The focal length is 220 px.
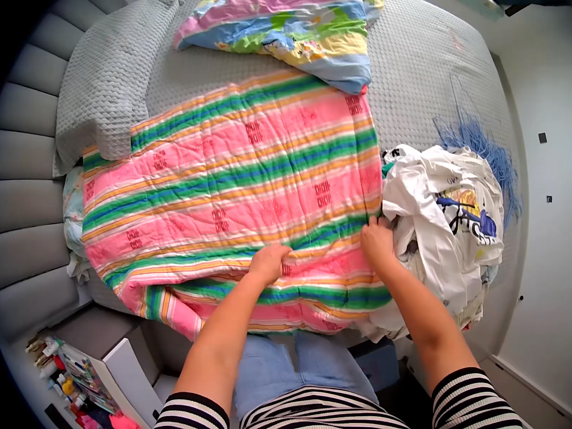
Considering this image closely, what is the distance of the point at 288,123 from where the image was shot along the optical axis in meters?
0.566

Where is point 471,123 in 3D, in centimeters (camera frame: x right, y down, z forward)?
(69.2, -36.6, 56.1)

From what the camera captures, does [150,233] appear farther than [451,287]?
Yes

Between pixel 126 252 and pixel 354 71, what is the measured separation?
85.0cm

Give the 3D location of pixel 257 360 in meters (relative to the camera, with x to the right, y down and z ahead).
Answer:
(-0.089, 0.383, 0.490)

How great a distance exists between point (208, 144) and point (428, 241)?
2.025 ft

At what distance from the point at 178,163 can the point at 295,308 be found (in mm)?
535

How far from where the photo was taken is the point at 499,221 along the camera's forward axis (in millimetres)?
407

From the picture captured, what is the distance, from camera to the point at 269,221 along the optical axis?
592mm

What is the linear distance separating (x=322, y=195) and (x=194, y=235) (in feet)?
1.243

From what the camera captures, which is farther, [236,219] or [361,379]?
[236,219]

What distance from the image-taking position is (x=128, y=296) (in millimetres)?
505

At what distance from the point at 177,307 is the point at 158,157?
0.448m

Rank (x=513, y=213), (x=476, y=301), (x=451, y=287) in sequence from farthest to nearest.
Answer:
1. (x=513, y=213)
2. (x=476, y=301)
3. (x=451, y=287)

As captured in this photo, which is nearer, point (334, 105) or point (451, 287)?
point (451, 287)

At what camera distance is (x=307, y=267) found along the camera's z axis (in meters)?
0.599

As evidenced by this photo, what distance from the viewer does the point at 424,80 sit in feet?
1.879

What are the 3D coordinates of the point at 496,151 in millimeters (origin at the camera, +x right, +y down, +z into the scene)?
(783, -258, 521)

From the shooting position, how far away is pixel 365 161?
1.835ft

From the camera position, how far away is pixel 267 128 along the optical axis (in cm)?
56.8

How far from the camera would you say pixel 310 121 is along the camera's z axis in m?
0.571

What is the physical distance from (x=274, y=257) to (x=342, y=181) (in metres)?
0.275

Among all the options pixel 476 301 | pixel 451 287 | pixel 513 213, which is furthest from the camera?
pixel 513 213
